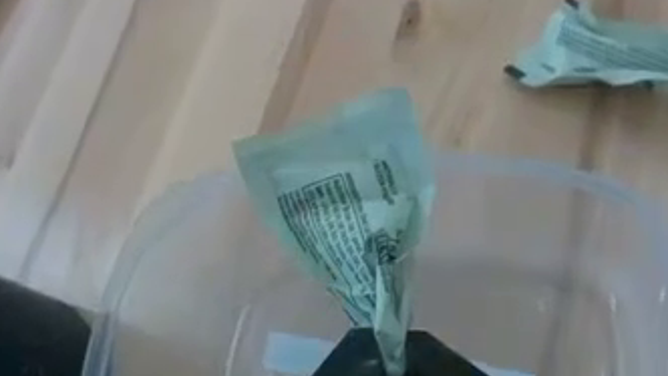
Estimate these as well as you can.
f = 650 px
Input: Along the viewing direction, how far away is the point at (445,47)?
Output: 8.8 inches
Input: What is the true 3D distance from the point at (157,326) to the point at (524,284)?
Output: 5.0 inches
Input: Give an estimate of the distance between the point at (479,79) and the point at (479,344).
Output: 3.4 inches
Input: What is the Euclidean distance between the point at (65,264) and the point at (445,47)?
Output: 6.7 inches
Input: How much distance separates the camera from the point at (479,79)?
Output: 8.4 inches
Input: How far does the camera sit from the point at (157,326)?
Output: 8.9 inches
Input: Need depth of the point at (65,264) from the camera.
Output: 10.3 inches
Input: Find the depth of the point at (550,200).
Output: 7.3 inches
